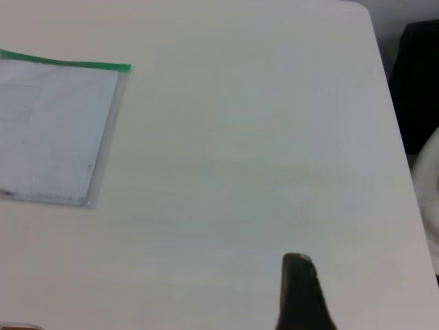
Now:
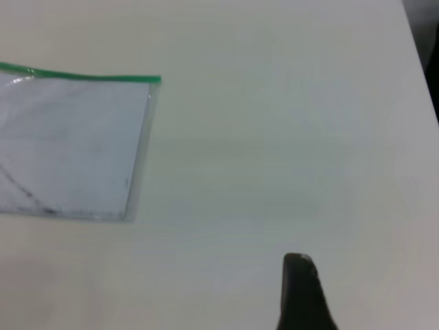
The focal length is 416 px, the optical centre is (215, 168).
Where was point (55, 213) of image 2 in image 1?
[11, 195]
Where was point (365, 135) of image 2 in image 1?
[329, 133]
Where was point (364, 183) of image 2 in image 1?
[327, 178]
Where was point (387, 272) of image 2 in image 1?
[347, 264]
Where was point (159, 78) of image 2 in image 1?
[129, 66]
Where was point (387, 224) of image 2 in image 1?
[348, 218]
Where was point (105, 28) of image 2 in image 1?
[75, 15]
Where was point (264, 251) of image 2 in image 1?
[227, 240]
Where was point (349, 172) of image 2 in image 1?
[313, 167]
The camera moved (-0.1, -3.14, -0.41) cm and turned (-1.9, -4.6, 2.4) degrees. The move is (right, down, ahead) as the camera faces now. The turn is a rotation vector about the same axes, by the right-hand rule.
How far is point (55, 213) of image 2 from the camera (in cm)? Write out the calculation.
In image 1: (11, 195)
Lens distortion: small
With the camera's turn undone = (11, 195) rotated by (1.9, 4.6, -2.4) degrees = (52, 188)
Shift in y = 188 - 213 = -25 px
Pixels from centre = 188 - 168 = 20 px
Depth = (focal length * move down - pixels from centre * move ahead) / shift = (416 * (-3.14) - 20 * (-0.41)) / (-25) = (-1306.24 - (-8.2)) / (-25) = -1298.04 / (-25) = 51.9 cm
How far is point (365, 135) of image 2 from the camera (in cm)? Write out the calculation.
In image 1: (329, 133)
Lens distortion: small
With the camera's turn undone = (329, 133) rotated by (1.9, 4.6, -2.4) degrees = (364, 112)
Shift in y = 112 - 135 = -23 px
Pixels from centre = 112 - 168 = -56 px
Depth = (focal length * move down - pixels from centre * move ahead) / shift = (416 * (-3.14) - (-56) * (-0.41)) / (-23) = (-1306.24 - 22.96) / (-23) = -1329.2 / (-23) = 57.8 cm
